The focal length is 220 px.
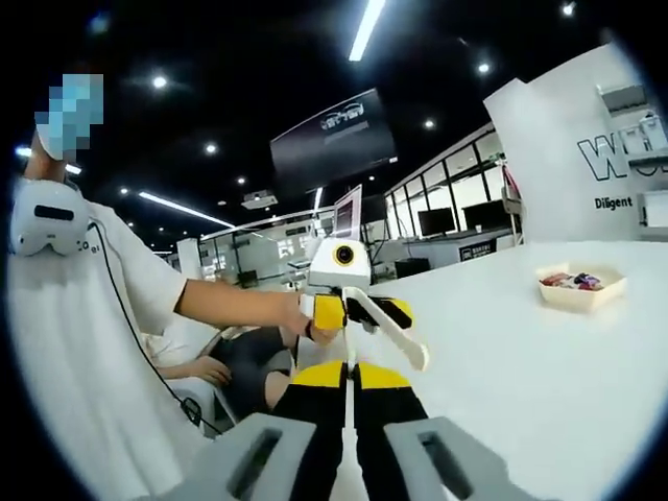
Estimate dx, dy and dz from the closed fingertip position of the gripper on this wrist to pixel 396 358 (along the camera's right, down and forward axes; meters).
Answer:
(0.052, 0.065, 0.128)

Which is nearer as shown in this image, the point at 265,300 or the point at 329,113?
the point at 265,300

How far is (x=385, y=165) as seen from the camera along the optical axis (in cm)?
76.4

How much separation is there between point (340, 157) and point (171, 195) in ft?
15.161

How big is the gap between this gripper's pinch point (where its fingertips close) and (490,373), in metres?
0.152

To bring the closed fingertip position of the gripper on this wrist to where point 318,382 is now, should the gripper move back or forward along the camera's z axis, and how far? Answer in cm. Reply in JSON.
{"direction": "back", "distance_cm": 4.0}

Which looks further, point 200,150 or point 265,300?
point 200,150

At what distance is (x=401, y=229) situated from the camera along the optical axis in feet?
17.644

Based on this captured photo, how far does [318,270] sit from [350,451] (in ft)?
0.638

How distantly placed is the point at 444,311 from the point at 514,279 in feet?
0.793

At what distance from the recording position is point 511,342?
0.202 meters

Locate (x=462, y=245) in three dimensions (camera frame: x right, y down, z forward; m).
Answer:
(1.192, -0.178, 2.026)

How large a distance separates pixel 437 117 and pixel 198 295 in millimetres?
3946

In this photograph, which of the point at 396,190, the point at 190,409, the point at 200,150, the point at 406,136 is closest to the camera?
the point at 190,409

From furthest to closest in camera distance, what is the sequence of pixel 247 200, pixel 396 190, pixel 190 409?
pixel 396 190, pixel 247 200, pixel 190 409

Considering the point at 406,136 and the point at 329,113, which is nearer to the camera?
the point at 329,113

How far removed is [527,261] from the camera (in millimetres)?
534

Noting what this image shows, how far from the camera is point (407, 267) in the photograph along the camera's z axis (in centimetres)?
245.3

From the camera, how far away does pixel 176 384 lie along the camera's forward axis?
0.335 metres

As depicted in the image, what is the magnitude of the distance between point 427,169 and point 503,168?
103.95 inches

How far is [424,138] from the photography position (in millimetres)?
3557

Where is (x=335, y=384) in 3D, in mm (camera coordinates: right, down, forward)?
(-5, 54, 87)

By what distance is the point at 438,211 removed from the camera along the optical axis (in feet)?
8.943

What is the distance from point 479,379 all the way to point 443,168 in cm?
469.2

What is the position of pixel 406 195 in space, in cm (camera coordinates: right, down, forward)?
(151.6, -169.8, 521.7)

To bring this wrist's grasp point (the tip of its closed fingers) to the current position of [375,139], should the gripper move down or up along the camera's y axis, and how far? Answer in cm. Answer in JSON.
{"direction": "up", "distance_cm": 53.1}

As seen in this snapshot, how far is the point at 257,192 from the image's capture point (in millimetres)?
4668
